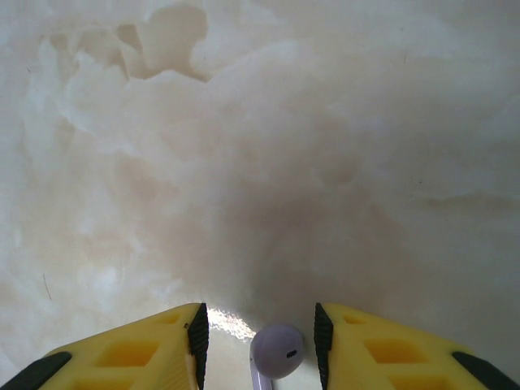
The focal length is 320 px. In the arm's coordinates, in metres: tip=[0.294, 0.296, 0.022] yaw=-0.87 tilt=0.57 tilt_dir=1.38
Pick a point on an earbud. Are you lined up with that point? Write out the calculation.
Earbud: at (277, 345)
Where the gripper would land: (275, 305)
Gap right in the picture ≈ 0.003 m
Gap up in the picture ≈ -0.010 m
Picture right, in the arm's axes = (cos(yaw), sin(yaw)) = (cos(-0.87), sin(-0.87)) = (0.645, -0.764)
Picture up, in the arm's axes = (-sin(yaw), cos(yaw)) = (0.764, 0.645)
Move = gap right × picture right + gap up × picture up = 0.003 × (0.645, -0.764) + (-0.010) × (0.764, 0.645) = (-0.006, -0.009) m
Goal = tip + move = (0.294, 0.296) + (-0.006, -0.009) = (0.288, 0.287) m
Length of the move = √((-0.006)² + (-0.009)²) = 0.011 m
Lined up (within 0.02 m)? 0.011 < 0.02, so yes
